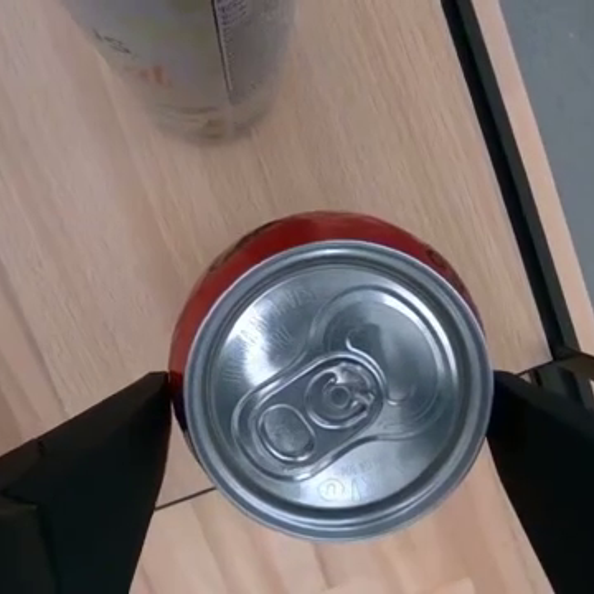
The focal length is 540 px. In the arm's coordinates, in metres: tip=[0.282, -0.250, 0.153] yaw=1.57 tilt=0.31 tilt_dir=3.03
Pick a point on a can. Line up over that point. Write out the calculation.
Can: at (332, 370)
Where the gripper would land: (336, 391)
Error right in the image ≈ -0.002 m
Error up in the image ≈ 0.007 m
Image right, in the arm's axes = (cos(yaw), sin(yaw)) = (cos(1.57), sin(1.57)) = (0.001, 1.000)
Image up, in the arm's axes = (-sin(yaw), cos(yaw)) = (-1.000, 0.001)
Move = error right * image right + error up * image up = -0.002 * (0.001, 1.000) + 0.007 * (-1.000, 0.001) = (-0.007, -0.002) m
New position = tip + move = (0.282, -0.250) + (-0.007, -0.002) = (0.275, -0.252) m
Length of the move = sqrt((-0.007)^2 + (-0.002)^2) = 0.007 m
Already lined up (within 0.02 m)? 0.007 < 0.02, so yes
